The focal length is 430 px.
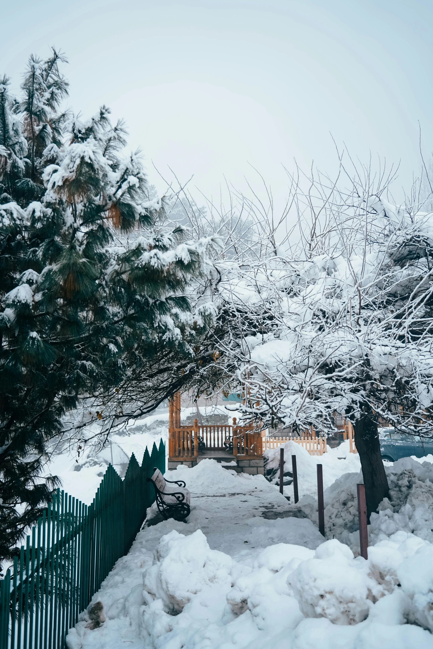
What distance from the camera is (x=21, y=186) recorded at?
4.45m

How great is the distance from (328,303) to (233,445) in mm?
9320

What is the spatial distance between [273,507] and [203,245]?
7.43 m

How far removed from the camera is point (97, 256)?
14.0 ft

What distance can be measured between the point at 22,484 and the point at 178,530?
11.8ft

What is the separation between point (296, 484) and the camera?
980 cm

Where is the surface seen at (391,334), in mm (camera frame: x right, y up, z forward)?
(2271, -131, 5621)

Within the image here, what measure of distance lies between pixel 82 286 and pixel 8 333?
1530 mm

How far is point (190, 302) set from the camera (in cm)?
602

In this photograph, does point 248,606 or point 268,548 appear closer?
point 248,606

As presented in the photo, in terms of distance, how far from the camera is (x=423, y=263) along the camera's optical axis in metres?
6.79

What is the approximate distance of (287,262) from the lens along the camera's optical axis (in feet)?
21.8

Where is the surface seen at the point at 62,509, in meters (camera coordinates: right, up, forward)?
(-1.45, -1.74, 4.07)

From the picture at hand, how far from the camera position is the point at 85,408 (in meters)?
6.72

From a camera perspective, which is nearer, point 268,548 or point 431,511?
point 268,548

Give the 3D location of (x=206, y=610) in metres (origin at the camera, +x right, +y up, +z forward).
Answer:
(-0.09, -2.63, 3.99)

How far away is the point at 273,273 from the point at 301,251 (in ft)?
2.65

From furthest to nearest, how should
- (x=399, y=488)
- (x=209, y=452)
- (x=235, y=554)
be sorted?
(x=209, y=452) → (x=399, y=488) → (x=235, y=554)

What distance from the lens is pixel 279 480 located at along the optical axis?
43.1ft

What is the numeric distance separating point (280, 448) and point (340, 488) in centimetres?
198

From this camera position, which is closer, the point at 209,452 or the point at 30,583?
the point at 30,583

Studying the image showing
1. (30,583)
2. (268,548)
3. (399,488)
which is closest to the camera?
(30,583)

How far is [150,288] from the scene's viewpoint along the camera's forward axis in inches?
159
